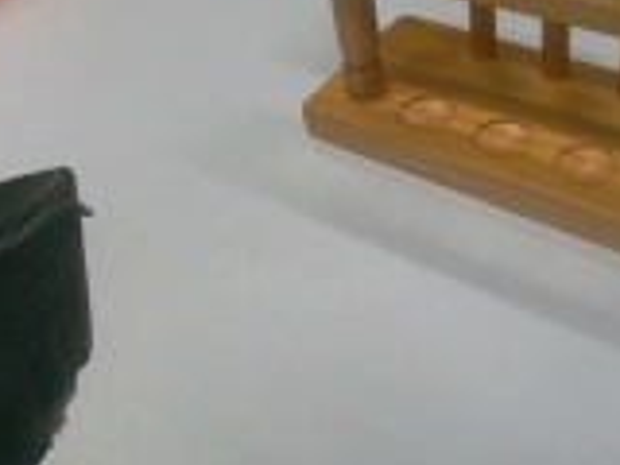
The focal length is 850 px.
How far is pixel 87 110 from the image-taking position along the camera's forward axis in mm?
352

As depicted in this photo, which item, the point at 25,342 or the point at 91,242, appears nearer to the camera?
the point at 25,342

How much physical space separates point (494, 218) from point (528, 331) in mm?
45

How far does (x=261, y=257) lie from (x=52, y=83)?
15.1 centimetres

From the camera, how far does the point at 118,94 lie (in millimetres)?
355

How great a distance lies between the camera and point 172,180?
0.31 m

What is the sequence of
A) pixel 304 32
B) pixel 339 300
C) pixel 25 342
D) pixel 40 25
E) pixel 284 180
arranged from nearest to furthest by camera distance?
pixel 25 342 → pixel 339 300 → pixel 284 180 → pixel 304 32 → pixel 40 25

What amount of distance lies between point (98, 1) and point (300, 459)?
0.27 metres

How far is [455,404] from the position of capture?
226 mm

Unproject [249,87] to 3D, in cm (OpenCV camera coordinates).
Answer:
(-2.4, -5.9, 34.3)

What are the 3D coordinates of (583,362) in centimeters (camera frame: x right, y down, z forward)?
(7.5, 3.5, 22.7)

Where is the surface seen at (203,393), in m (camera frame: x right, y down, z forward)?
(-0.029, 0.044, 0.245)

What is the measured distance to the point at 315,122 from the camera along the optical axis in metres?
0.30

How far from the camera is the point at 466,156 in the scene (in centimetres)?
27.0

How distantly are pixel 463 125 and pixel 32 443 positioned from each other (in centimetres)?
21.9

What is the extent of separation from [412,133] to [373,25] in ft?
0.13

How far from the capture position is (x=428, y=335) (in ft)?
0.80

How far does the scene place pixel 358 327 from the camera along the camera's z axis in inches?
9.85

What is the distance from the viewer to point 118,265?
0.942ft

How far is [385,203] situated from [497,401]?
0.275 ft

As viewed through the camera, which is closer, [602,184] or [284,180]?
[602,184]

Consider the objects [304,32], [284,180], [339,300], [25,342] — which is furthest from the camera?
[304,32]

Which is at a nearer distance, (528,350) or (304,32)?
(528,350)
